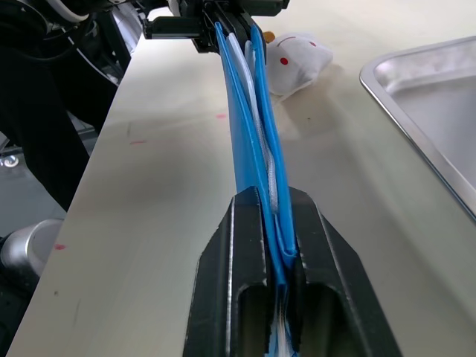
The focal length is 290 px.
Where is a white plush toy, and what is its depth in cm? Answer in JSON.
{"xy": [296, 59], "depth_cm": 24.9}
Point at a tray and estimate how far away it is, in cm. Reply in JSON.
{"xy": [424, 85], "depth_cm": 25.4}
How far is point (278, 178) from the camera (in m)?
0.078
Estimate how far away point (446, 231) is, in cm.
15.4
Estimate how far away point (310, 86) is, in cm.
28.7
